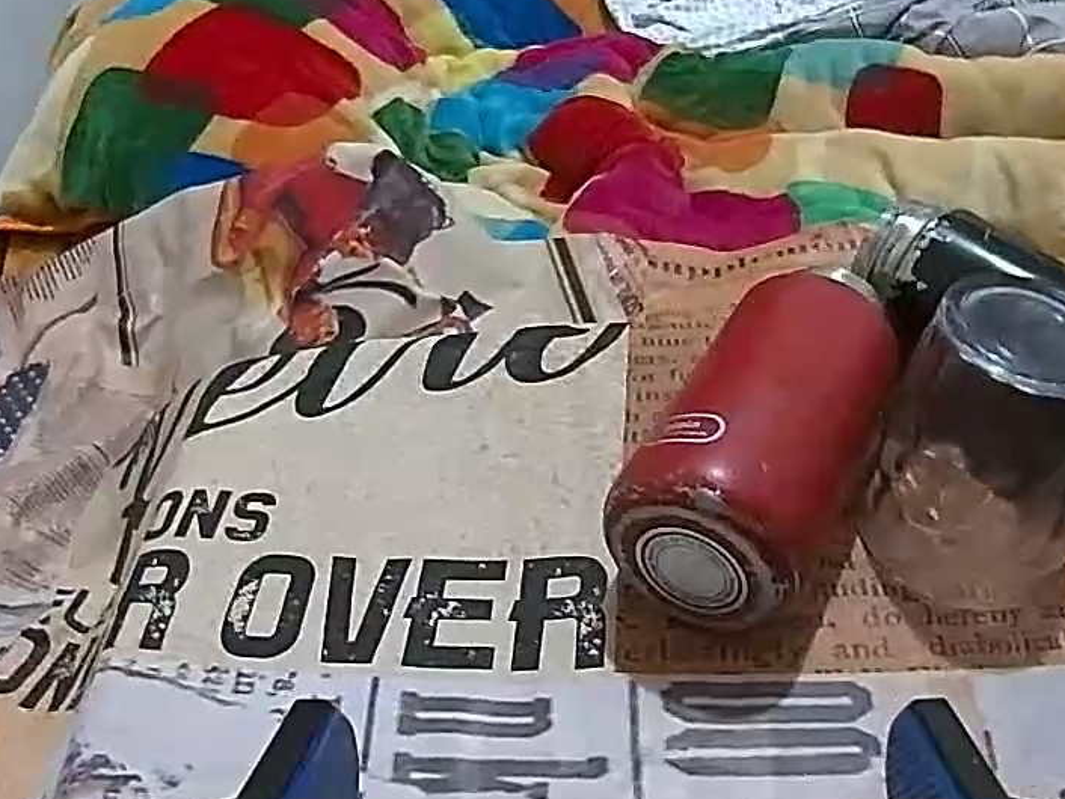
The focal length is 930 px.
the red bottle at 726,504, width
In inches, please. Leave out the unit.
2.1
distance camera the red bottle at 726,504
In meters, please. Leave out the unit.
0.229
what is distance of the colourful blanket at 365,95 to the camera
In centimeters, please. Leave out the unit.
69.5
